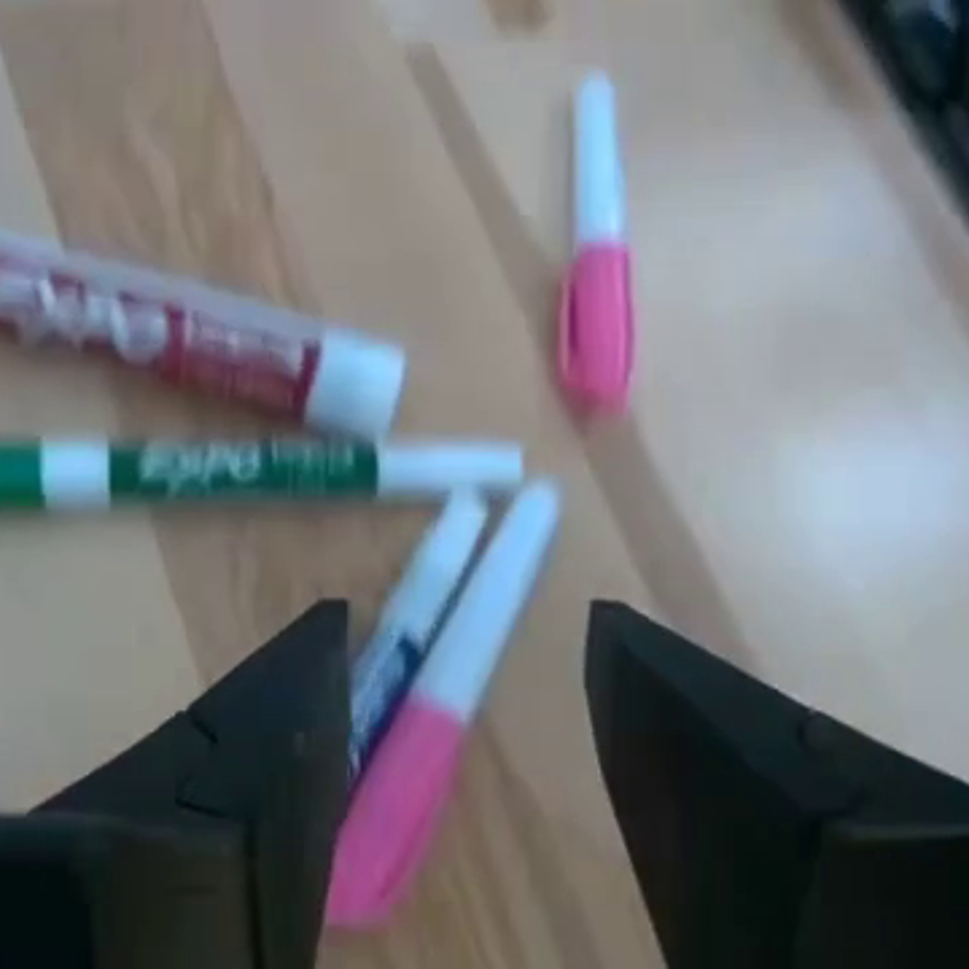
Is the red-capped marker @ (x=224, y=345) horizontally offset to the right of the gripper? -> no
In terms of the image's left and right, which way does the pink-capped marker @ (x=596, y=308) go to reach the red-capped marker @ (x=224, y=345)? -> left
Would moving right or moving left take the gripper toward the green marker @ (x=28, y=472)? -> left
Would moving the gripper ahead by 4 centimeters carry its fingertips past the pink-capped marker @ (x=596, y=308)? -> no
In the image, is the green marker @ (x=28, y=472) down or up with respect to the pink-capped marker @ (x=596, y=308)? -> down
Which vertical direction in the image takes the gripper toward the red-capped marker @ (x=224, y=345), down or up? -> up
